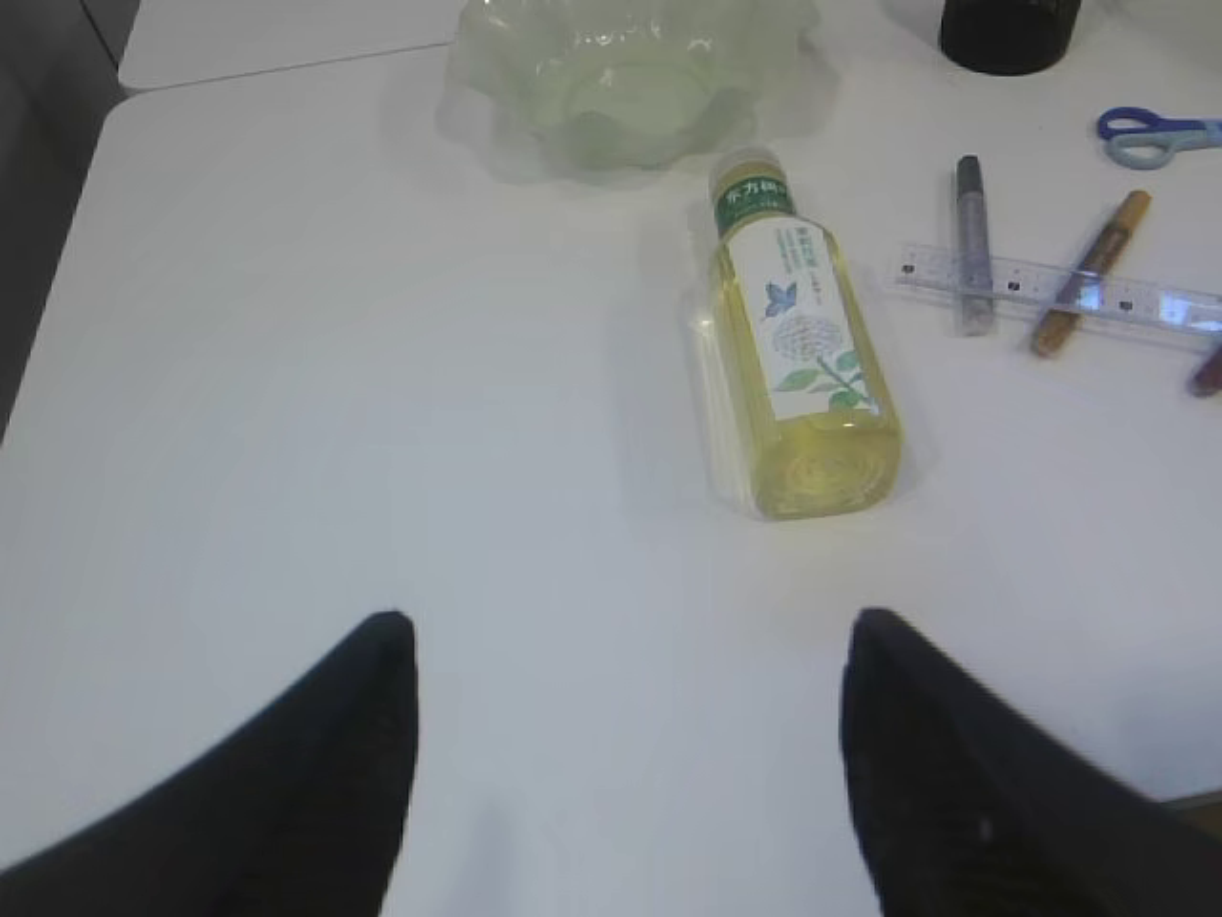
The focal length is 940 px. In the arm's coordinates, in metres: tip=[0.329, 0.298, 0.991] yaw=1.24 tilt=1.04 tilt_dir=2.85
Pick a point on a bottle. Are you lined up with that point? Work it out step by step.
Bottle: pixel (795, 346)
Spot straight below the gripper: below the image
Error right in the image ≈ 0.061 m
Error up in the image ≈ 0.220 m
Image right, in the arm's axes = (cos(yaw), sin(yaw)) = (cos(1.24), sin(1.24)) = (0.325, 0.946)
Image up, in the arm's axes = (-sin(yaw), cos(yaw)) = (-0.946, 0.325)
Move = error right * image right + error up * image up = 0.061 * (0.325, 0.946) + 0.220 * (-0.946, 0.325) = (-0.188, 0.129) m
Goal = tip + move = (0.329, 0.298) + (-0.188, 0.129) = (0.141, 0.427) m
Length of the move = sqrt((-0.188)^2 + 0.129^2) = 0.228 m
Lined up (within 0.02 m)? 0.228 >= 0.02, so no
